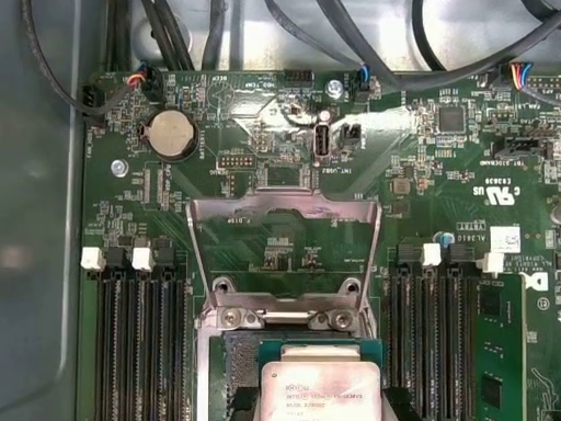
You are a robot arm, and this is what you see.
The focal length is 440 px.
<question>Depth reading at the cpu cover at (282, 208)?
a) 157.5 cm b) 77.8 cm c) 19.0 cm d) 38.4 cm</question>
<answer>c) 19.0 cm</answer>
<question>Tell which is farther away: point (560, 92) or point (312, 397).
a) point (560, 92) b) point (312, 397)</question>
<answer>a) point (560, 92)</answer>
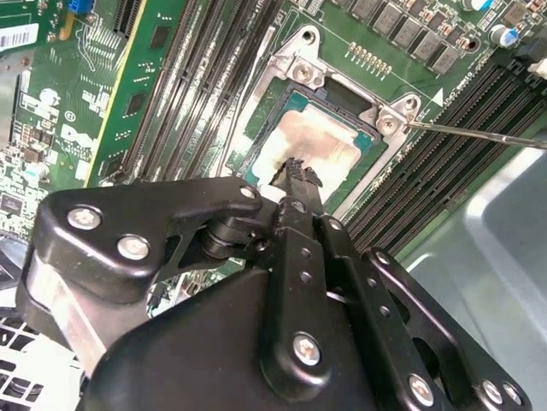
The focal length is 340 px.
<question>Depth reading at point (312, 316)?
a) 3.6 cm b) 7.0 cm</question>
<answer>b) 7.0 cm</answer>
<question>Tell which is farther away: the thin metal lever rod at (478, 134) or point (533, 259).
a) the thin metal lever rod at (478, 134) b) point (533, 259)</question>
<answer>b) point (533, 259)</answer>
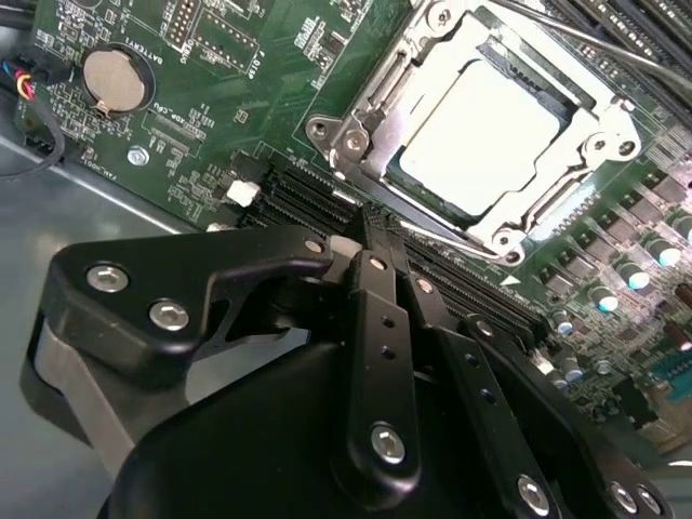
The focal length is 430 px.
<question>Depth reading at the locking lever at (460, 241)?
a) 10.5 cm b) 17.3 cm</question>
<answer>b) 17.3 cm</answer>
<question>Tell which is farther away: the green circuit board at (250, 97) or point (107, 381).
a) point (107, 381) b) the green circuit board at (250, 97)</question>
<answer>b) the green circuit board at (250, 97)</answer>
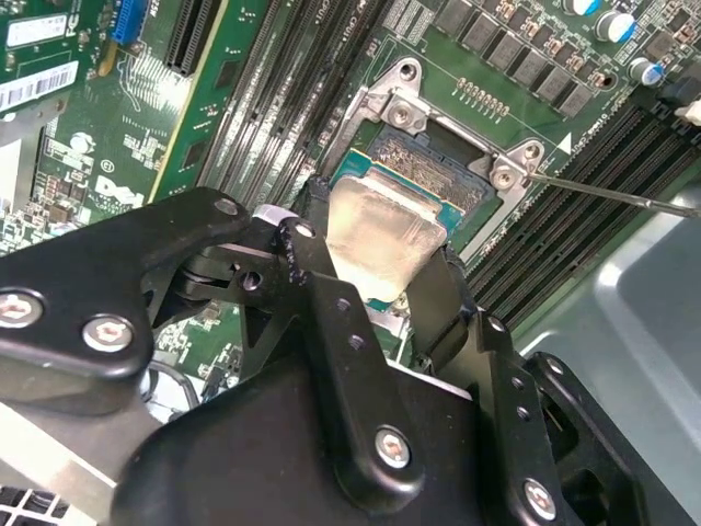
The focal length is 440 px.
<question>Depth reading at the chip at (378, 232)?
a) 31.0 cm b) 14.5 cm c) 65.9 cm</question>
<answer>b) 14.5 cm</answer>
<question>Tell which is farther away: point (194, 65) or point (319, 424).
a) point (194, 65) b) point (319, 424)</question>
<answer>a) point (194, 65)</answer>
